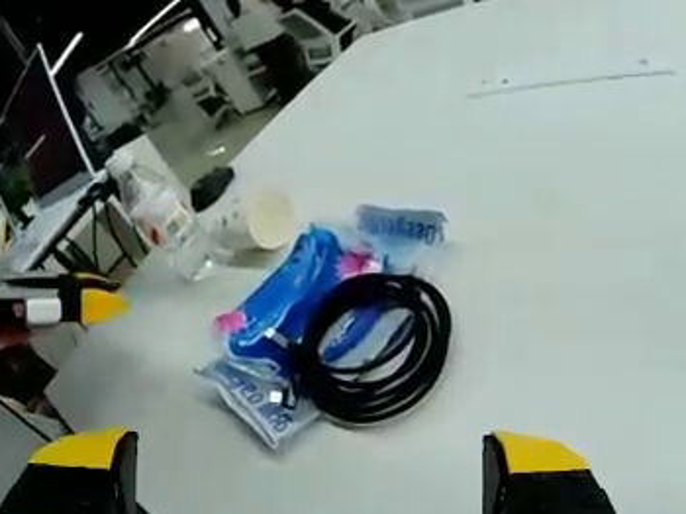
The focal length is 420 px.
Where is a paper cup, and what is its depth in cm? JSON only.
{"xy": [259, 220], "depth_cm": 43.4}
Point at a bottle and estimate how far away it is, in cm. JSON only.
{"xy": [153, 205], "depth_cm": 43.5}
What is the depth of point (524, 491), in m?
0.071
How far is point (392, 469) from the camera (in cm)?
20.5
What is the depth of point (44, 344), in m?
1.567
